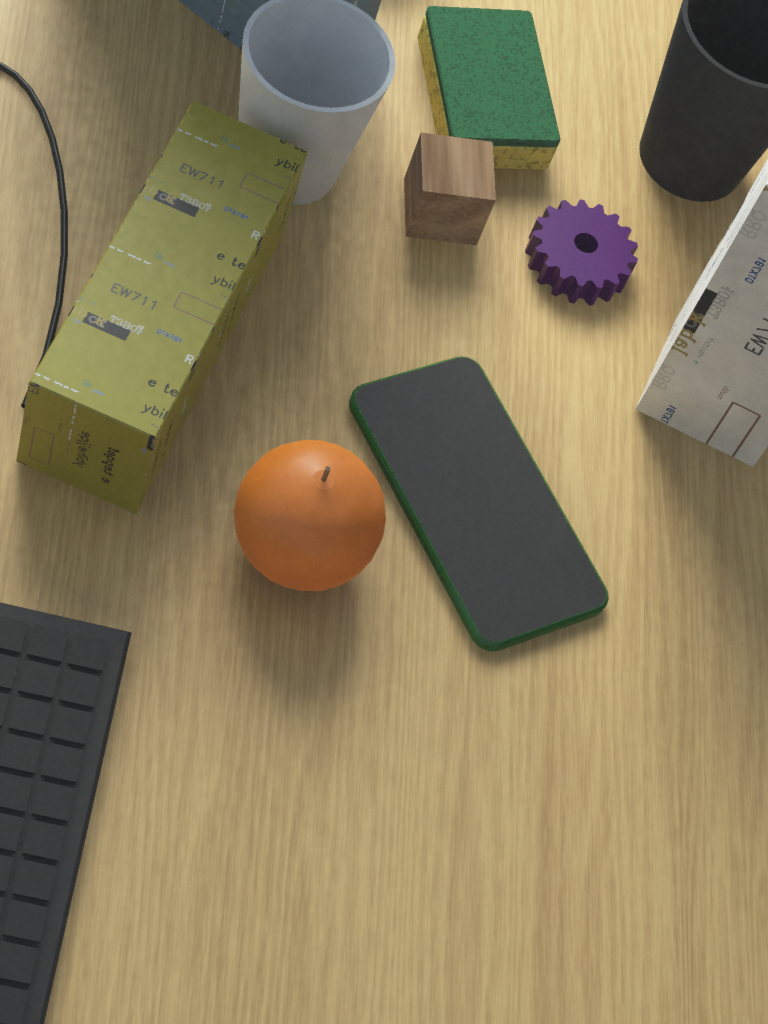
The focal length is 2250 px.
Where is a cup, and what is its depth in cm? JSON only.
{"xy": [314, 72], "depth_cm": 121.2}
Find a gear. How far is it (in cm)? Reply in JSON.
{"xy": [581, 252], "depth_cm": 122.4}
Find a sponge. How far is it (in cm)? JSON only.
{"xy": [489, 82], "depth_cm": 125.9}
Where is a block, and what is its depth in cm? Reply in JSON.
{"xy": [449, 189], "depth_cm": 119.5}
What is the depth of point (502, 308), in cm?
121.4
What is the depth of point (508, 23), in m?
1.29
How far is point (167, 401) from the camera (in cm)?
105.1
